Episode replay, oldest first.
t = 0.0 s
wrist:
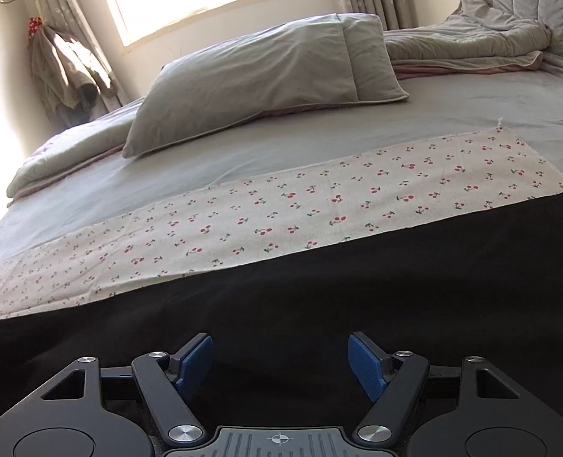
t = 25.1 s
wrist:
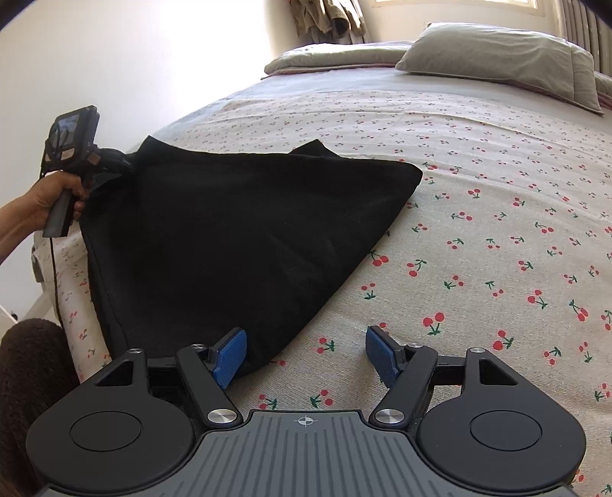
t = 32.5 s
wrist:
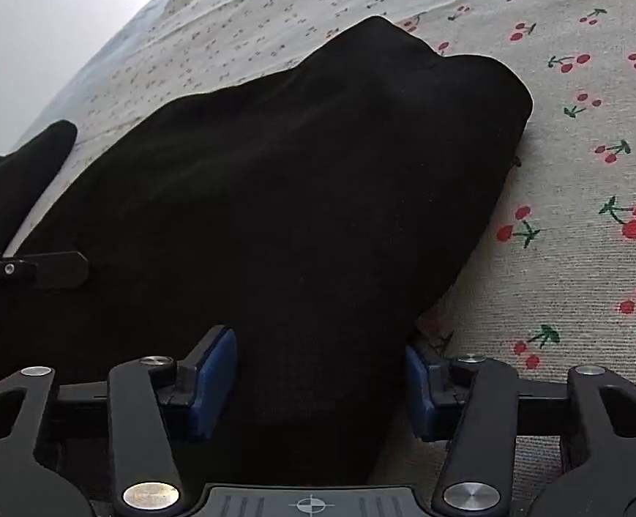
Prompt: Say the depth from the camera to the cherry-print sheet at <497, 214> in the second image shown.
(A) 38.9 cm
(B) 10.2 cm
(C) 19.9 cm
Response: (C)

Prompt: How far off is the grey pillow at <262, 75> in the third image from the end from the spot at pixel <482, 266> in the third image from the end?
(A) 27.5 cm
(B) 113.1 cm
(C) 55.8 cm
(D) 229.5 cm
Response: (C)

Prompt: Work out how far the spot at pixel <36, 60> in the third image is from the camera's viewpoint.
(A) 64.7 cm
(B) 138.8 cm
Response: (B)

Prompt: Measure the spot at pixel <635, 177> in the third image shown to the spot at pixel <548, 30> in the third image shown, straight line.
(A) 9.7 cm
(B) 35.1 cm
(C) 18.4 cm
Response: (A)

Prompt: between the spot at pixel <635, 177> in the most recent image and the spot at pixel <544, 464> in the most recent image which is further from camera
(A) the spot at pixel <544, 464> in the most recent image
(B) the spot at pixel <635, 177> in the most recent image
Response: (B)

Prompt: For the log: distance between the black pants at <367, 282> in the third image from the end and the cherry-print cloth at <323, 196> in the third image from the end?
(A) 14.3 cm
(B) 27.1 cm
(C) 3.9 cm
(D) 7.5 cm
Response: (A)

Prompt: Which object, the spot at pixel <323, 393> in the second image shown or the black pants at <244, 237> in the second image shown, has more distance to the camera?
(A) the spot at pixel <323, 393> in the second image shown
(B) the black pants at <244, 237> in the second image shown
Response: (B)

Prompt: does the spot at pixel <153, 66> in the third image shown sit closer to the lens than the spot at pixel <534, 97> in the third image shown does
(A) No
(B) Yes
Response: (A)

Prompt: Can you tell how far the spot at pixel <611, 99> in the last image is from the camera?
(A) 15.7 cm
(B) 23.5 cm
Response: (A)

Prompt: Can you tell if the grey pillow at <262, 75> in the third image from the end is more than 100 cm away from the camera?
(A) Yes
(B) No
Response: (B)

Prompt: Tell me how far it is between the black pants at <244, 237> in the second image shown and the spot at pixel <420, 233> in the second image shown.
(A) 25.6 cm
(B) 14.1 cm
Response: (B)

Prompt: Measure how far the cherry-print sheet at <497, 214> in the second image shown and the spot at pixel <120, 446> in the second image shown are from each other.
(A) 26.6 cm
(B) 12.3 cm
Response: (A)

